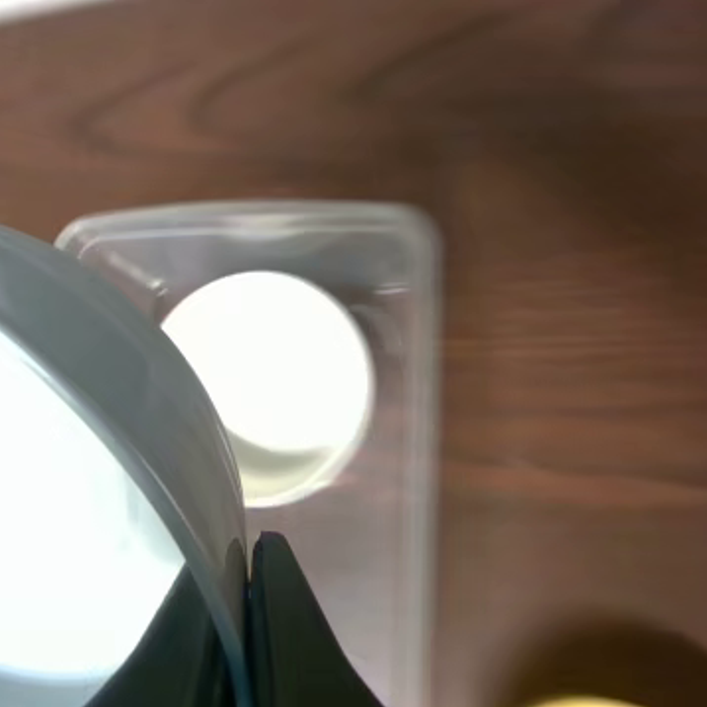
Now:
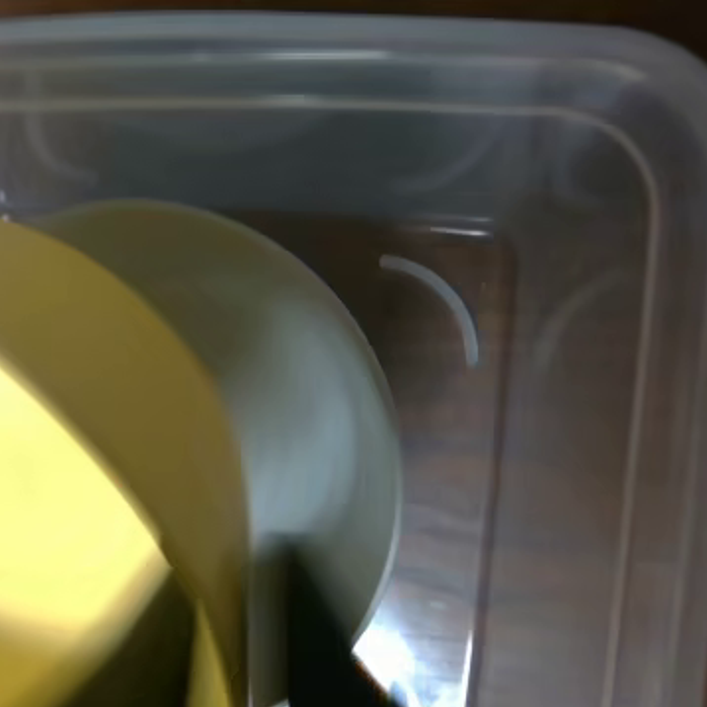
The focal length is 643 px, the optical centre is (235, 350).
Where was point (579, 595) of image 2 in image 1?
[458, 480]
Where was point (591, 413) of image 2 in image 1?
[462, 385]
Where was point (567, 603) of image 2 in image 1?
[452, 485]
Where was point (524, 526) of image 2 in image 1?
[430, 444]
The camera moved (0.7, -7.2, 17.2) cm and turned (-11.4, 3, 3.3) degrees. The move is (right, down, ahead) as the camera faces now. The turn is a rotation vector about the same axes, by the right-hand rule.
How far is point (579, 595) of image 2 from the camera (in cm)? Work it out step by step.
In image 1: (458, 480)
Lens distortion: small
Without the rotation = (458, 480) rotated by (11.4, -3, -3.3) degrees = (420, 338)
Shift in y = 338 - 595 = -257 px
Pixels from centre = 338 - 350 = -12 px
Depth = (focal length * move down - pixels from centre * move ahead) / shift = (643 * (-7.2) - (-12) * 17.2) / (-257) = (-4629.6 - (-206.4)) / (-257) = -4423.2 / (-257) = 17.2 cm
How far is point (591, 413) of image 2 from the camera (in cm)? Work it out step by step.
In image 1: (462, 385)
Lens distortion: small
Without the rotation = (462, 385) rotated by (11.4, -3, -3.3) degrees = (425, 245)
Shift in y = 245 - 413 = -168 px
Pixels from centre = 245 - 350 = -105 px
Depth = (focal length * move down - pixels from centre * move ahead) / shift = (643 * (-7.2) - (-105) * 17.2) / (-168) = (-4629.6 - (-1806)) / (-168) = -2823.6 / (-168) = 16.8 cm
